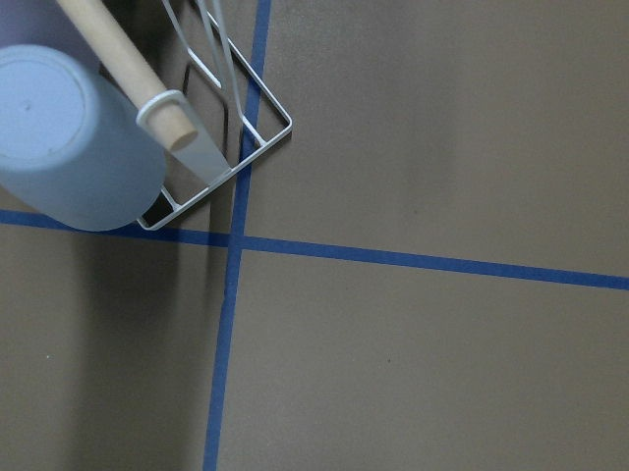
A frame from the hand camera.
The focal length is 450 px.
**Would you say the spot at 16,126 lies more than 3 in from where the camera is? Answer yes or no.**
yes

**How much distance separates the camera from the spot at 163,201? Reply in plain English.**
The depth is 13 in.

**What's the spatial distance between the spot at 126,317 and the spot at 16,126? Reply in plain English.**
I'd say 8 in.

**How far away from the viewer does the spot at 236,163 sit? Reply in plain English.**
About 14 in from the camera.

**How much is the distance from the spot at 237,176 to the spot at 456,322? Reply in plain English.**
Just about 8 in.

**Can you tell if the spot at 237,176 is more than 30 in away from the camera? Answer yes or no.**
no

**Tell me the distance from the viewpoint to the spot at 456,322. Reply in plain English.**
Depth: 14 in.

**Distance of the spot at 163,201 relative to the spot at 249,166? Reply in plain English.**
They're about 3 in apart.

